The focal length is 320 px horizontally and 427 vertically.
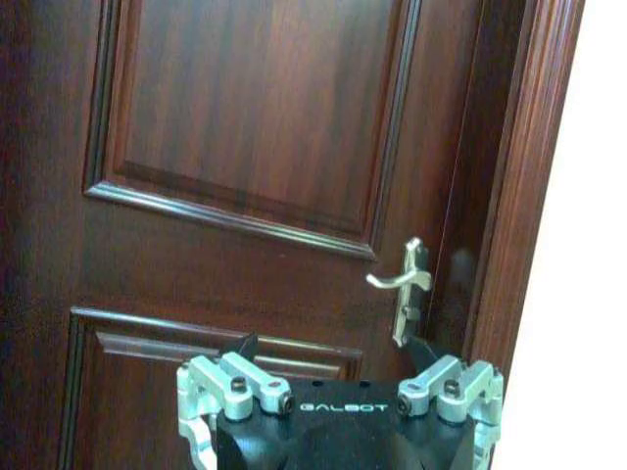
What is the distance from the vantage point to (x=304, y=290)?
54.0 cm

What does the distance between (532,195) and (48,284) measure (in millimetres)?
715

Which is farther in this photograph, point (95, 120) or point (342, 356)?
point (342, 356)

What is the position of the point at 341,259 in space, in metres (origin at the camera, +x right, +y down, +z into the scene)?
(0.037, 0.029, 0.548)

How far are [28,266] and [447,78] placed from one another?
2.240 feet

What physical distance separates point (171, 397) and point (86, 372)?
12.6 cm

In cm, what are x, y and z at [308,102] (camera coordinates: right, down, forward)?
(-1.8, -16.1, 51.4)

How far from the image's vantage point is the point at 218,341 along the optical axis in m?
0.520

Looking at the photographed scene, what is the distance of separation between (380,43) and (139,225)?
43.4 cm

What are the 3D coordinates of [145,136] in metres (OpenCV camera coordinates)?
(-0.256, -0.111, 0.474)

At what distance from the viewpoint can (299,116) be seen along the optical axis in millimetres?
514

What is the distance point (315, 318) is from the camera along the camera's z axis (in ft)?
1.802

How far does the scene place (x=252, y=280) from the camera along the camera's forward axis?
521 mm

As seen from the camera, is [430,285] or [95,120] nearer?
[95,120]

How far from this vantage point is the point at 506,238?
1.576 ft

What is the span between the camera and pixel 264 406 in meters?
0.150

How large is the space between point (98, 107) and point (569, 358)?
0.805 meters

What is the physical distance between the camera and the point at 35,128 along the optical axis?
0.443 metres

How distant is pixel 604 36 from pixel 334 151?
1.451ft

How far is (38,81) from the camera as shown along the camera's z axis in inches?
17.25
